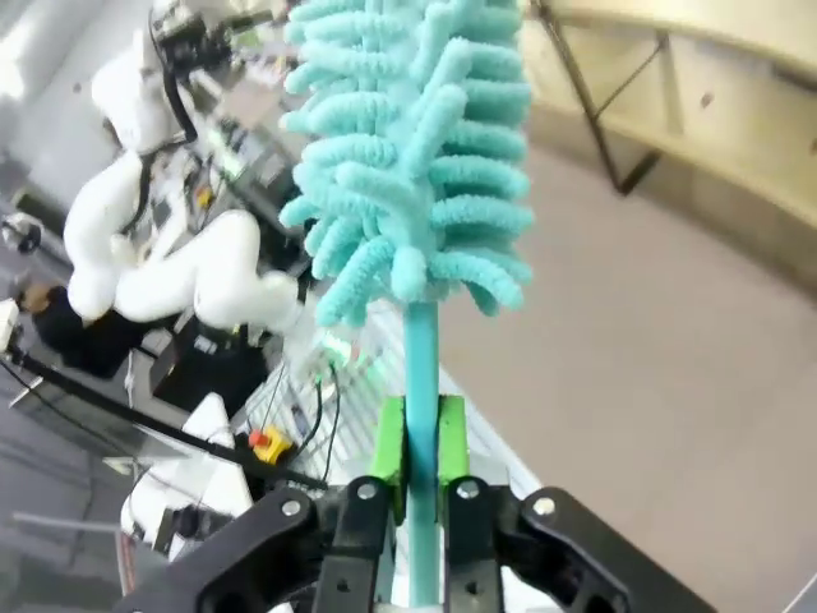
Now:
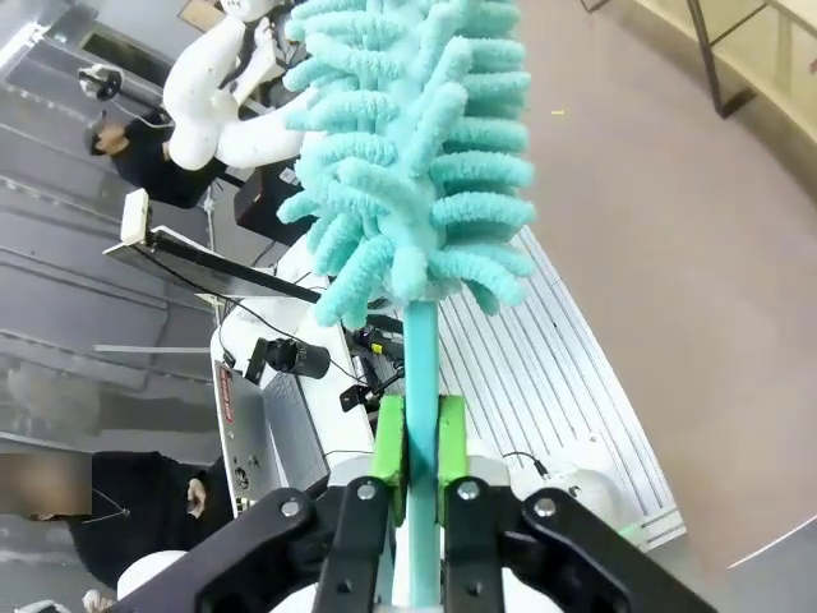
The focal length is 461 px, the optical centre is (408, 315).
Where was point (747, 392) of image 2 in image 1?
[714, 468]
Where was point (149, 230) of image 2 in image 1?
[17, 346]
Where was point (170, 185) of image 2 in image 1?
[87, 354]
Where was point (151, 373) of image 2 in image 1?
[77, 550]
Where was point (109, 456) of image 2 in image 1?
out of view
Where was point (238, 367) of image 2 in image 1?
[147, 539]
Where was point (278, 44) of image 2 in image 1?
[192, 208]
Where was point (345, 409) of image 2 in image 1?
hidden
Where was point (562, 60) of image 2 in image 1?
hidden
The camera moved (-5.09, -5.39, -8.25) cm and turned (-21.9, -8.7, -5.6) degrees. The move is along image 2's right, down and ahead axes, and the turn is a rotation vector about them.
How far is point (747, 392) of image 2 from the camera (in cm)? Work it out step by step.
In image 1: (714, 468)
Lens distortion: too large to triangulate
Depth ~ 48.9 cm
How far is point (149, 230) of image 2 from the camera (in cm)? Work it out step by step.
In image 1: (17, 346)
Lens distortion: too large to triangulate
Depth ~ 46.5 cm
